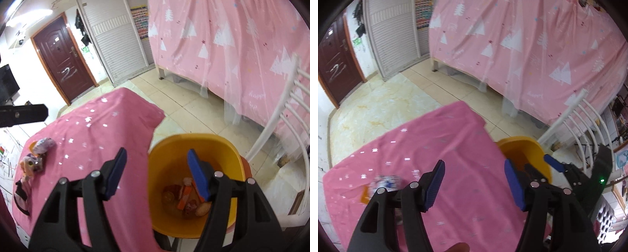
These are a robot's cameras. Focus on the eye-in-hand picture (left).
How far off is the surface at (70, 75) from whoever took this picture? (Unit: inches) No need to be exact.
I'd say 77 inches.
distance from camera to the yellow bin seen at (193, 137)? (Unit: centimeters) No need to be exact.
26 centimeters or so.
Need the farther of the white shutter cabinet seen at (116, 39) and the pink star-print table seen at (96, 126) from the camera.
That's the white shutter cabinet.
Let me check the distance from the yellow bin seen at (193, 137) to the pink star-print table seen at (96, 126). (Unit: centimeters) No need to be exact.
approx 21 centimeters
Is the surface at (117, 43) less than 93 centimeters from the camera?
no
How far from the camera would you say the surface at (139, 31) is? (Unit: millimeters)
1666 millimeters from the camera.
